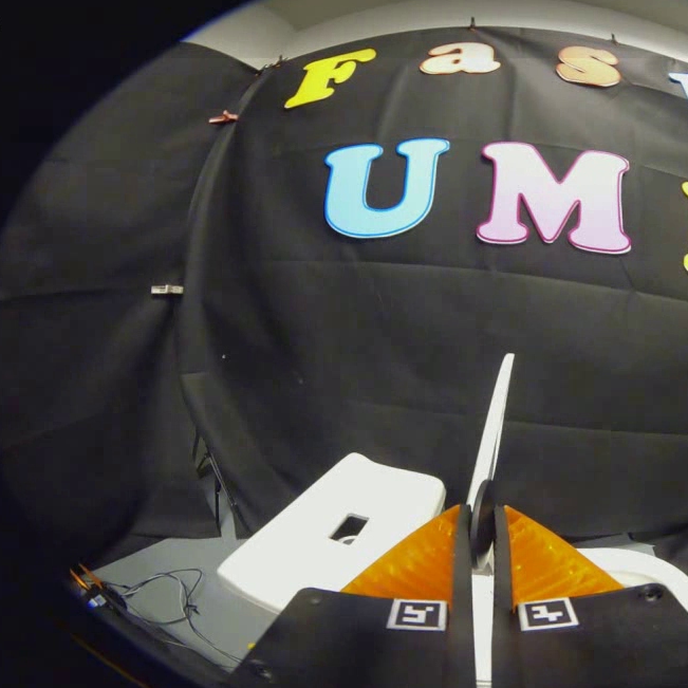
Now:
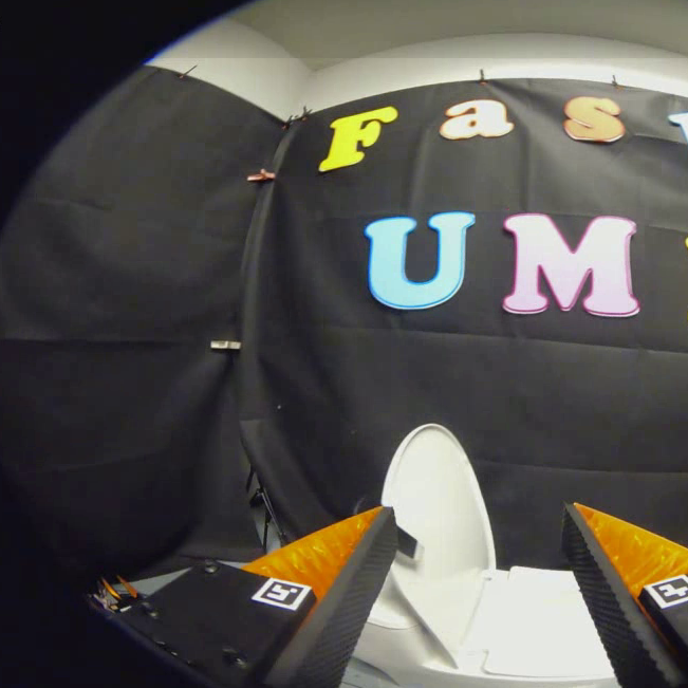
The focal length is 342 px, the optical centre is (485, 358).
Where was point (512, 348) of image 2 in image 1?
[484, 282]
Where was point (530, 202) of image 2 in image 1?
[513, 132]
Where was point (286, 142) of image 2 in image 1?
[256, 86]
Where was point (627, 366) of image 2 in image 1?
[613, 309]
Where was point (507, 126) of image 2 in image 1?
[494, 64]
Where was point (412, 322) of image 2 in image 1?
[372, 254]
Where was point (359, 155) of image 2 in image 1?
[329, 91]
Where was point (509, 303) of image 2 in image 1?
[484, 232]
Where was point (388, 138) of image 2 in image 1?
[362, 75]
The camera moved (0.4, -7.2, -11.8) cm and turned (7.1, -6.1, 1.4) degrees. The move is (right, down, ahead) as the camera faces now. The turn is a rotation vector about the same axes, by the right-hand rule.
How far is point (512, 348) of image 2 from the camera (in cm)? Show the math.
In image 1: (484, 282)
Lens distortion: too large to triangulate
Depth: about 91.8 cm
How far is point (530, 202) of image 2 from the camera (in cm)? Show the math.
In image 1: (513, 132)
Lens distortion: too large to triangulate
Depth: about 86.8 cm
